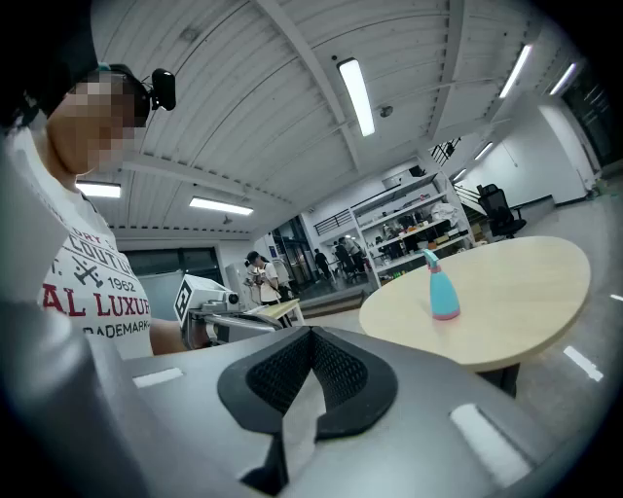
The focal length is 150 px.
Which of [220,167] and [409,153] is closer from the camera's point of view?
[220,167]

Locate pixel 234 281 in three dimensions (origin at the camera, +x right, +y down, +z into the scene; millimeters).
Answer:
(-1928, 735, 3334)

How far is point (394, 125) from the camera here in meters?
1.98

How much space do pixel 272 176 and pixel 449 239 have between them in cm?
341.5

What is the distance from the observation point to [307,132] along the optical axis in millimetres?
1792

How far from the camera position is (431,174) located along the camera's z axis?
6.854 feet

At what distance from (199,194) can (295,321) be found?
3.23 m

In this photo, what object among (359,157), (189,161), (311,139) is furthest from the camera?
(359,157)

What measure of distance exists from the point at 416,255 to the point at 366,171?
212.0cm

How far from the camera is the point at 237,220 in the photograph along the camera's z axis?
3501 millimetres

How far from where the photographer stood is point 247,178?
227.9 cm

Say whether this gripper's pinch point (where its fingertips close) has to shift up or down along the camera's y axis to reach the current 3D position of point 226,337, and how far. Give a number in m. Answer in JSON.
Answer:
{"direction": "down", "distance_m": 0.047}

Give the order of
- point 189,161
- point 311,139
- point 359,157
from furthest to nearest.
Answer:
point 359,157
point 311,139
point 189,161

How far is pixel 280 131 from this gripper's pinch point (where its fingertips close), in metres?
2.30

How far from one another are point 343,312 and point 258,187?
3009 mm

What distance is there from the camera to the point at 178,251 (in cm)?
288.5

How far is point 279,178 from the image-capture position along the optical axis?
103.79 inches

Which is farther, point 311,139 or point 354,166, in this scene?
point 354,166

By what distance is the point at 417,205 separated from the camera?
222.8cm

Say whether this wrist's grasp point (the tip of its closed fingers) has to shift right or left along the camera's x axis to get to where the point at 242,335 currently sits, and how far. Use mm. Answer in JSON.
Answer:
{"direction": "left", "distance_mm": 70}

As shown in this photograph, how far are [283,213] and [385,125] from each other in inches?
123.03

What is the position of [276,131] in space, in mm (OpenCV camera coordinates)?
(-473, -1606, 1612)

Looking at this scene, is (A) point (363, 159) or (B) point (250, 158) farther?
(A) point (363, 159)

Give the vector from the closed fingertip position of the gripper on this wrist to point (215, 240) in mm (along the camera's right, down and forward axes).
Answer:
(-2606, -353, 3438)

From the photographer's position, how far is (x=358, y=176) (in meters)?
3.10

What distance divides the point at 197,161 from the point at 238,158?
57.5 cm

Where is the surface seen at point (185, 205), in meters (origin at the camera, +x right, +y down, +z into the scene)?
(-2.307, -0.840, 2.114)
